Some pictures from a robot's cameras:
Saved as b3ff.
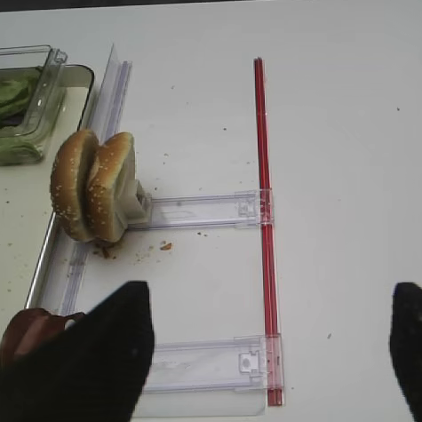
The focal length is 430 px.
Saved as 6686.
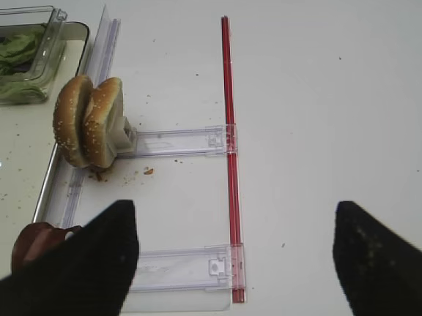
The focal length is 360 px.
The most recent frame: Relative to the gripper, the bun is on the left.
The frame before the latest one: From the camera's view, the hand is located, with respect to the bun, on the right.
